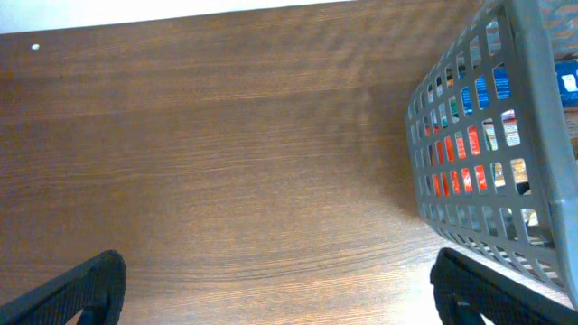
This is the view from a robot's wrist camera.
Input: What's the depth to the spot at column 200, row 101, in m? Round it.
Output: about 0.45 meters
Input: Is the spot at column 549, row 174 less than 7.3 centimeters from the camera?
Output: nope
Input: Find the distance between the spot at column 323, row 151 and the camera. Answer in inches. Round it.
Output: about 18 inches
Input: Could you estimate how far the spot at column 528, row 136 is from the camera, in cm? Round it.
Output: about 18 centimeters
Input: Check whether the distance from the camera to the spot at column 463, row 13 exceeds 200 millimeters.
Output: yep
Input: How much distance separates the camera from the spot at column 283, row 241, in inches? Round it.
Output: about 17 inches
